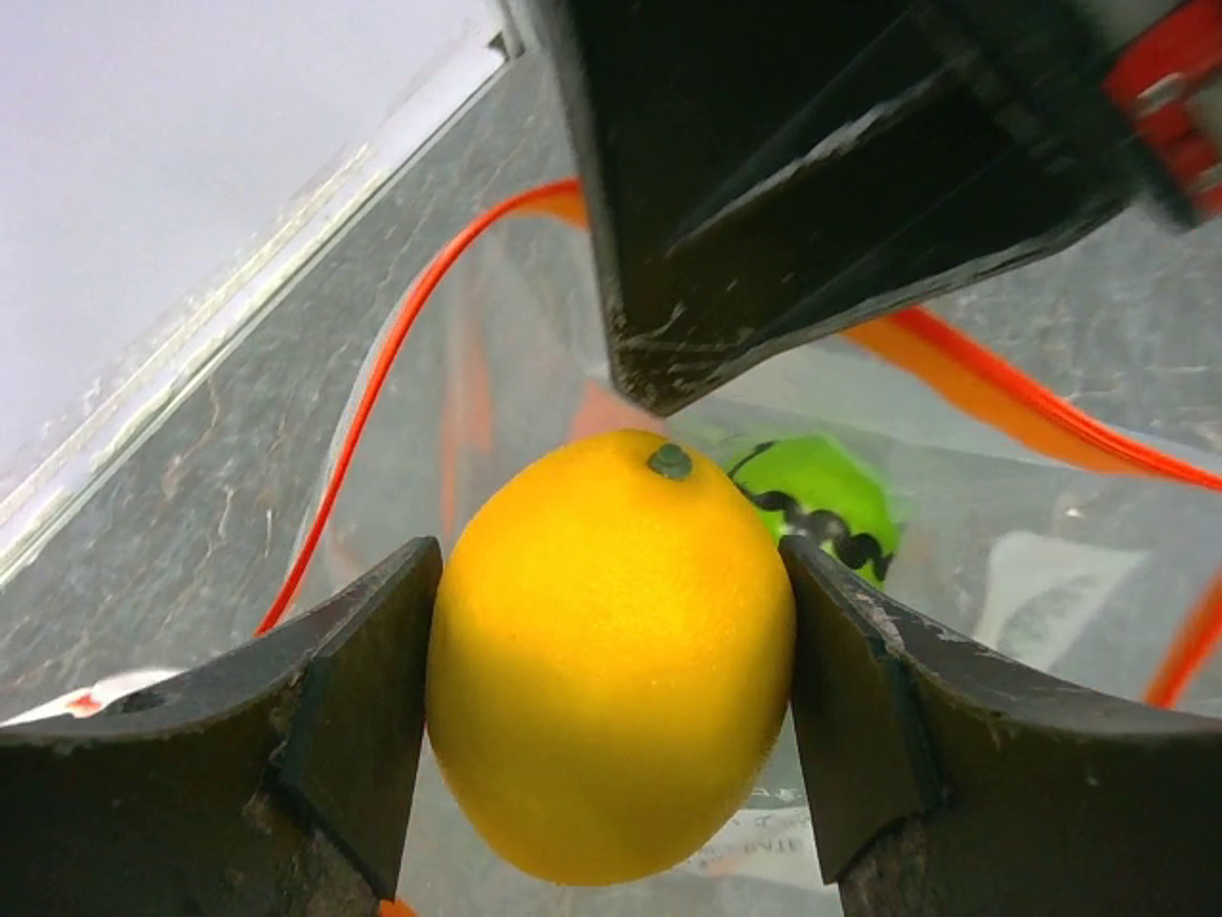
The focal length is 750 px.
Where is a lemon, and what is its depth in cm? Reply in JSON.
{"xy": [613, 639], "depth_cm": 9.8}
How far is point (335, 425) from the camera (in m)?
0.482
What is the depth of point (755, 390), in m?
0.405
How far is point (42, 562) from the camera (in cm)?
48.3
